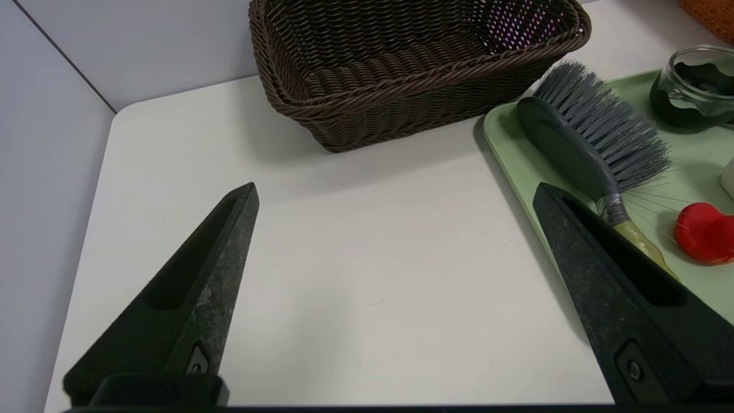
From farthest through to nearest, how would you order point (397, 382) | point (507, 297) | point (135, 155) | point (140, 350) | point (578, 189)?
point (135, 155) > point (578, 189) > point (507, 297) > point (397, 382) > point (140, 350)

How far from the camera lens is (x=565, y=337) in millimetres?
280

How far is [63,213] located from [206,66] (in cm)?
23.3

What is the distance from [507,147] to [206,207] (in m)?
0.317

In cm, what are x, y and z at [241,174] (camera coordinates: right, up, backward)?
(-13.3, 3.2, -40.2)

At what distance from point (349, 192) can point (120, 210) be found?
9.79 inches

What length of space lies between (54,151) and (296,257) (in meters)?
0.275

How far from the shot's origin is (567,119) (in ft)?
1.106

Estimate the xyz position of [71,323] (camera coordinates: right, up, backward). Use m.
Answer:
(-0.263, -0.107, -0.330)

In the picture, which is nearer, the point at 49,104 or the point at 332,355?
the point at 332,355

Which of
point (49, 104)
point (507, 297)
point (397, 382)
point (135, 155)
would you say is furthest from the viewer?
point (135, 155)

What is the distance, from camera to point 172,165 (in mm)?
421

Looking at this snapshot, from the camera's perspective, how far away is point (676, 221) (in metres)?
0.304

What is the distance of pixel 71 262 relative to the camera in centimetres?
36.6

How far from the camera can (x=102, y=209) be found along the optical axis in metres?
0.396

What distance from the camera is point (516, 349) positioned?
0.916 feet

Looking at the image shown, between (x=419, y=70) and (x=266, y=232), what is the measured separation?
264mm

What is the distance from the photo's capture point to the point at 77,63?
42.6 cm

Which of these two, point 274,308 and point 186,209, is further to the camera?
point 186,209

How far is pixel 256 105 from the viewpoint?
0.461m

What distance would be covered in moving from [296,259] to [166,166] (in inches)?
8.14

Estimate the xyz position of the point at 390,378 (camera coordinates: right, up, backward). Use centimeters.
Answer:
(2.1, -13.1, -27.8)
